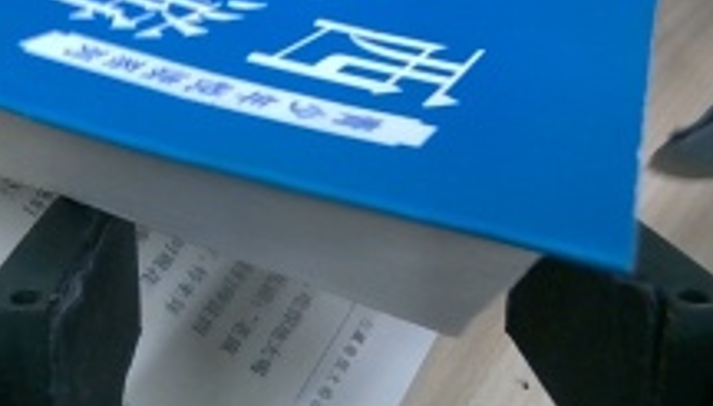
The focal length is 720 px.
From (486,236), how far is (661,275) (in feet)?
0.07

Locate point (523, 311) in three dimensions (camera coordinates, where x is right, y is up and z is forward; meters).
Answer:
(0.021, -0.014, 0.097)

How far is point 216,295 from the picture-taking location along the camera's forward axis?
149 millimetres

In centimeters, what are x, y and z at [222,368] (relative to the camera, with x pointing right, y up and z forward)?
(-2.7, -3.3, 14.4)

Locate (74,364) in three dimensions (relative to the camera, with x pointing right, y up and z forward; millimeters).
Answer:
(-30, -17, 72)

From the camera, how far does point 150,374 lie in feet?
0.46

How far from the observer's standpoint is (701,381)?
73mm

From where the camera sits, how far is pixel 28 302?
0.224 feet

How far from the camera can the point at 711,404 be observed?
0.07 meters

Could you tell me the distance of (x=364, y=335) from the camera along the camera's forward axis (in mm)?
154

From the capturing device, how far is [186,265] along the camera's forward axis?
14.9 centimetres

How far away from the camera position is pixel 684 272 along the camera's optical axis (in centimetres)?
7.8

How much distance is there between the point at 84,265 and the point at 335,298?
84mm

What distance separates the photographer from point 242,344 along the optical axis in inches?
5.77
